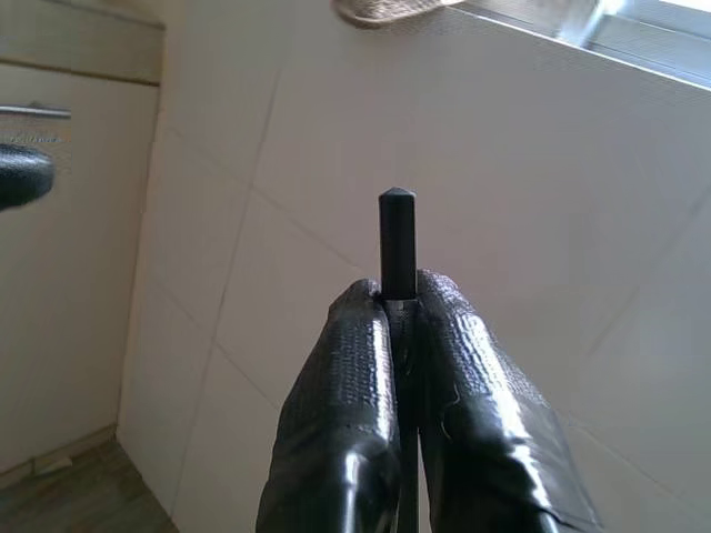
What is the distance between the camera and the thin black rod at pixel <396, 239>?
Its depth is about 0.083 m.
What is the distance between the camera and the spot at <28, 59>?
Its depth is about 0.517 m.
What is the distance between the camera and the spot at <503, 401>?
Its depth is about 0.059 m.
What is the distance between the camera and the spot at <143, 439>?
Its depth is about 0.892 m.
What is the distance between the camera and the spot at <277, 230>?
Its depth is about 0.525 m.
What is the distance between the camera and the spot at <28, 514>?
Its depth is about 0.826 m.
